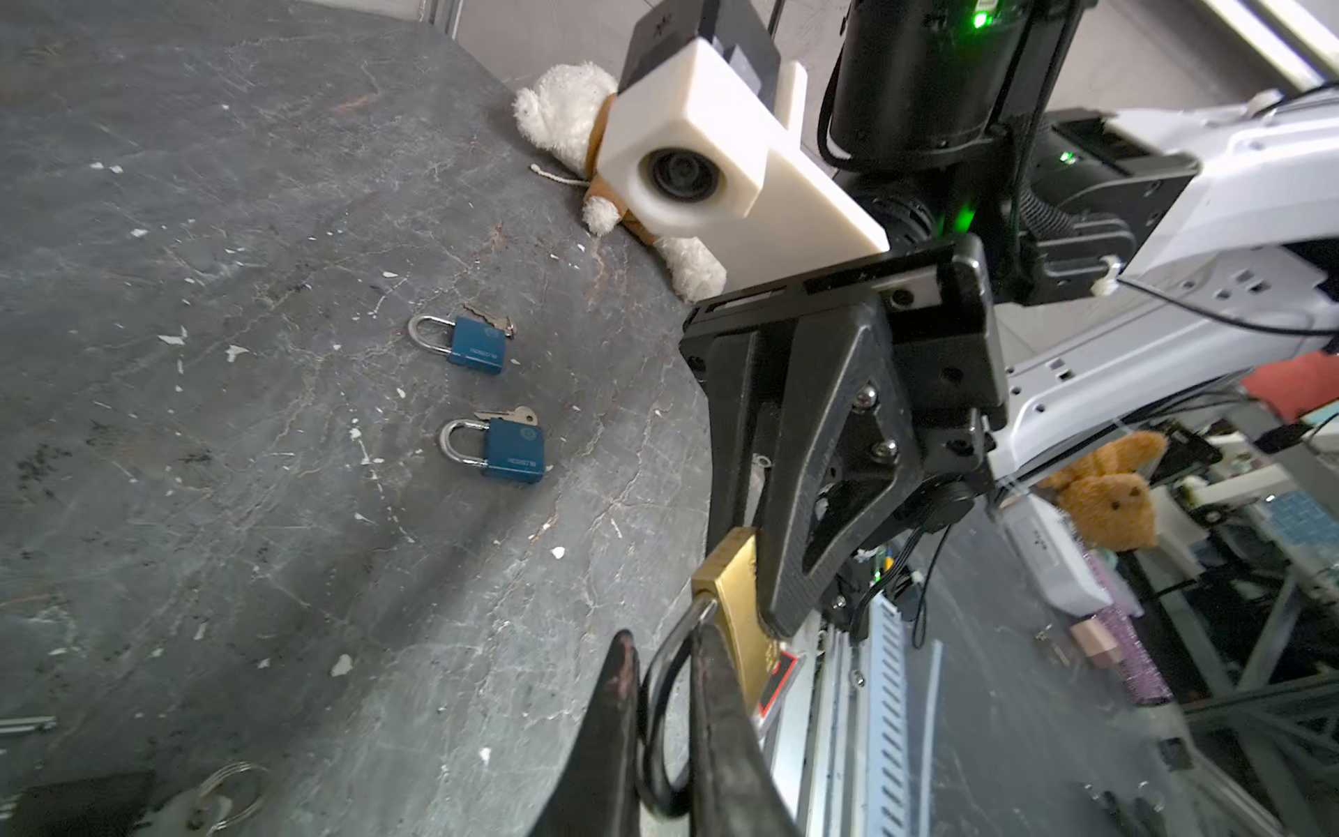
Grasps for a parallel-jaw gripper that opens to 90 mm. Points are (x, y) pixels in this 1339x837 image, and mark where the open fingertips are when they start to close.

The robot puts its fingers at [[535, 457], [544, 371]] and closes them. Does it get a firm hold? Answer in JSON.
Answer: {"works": false, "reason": "finger_hits_object"}

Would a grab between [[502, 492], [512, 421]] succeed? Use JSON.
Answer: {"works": true}

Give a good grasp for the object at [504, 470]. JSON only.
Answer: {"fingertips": [[485, 493], [497, 413]]}

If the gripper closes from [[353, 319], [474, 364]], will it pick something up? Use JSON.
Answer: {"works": false, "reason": "finger_hits_object"}

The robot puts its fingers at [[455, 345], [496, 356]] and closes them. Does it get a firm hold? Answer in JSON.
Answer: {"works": false, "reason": "too_narrow"}

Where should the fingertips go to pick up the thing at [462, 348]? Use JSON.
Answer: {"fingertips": [[434, 339], [514, 361]]}

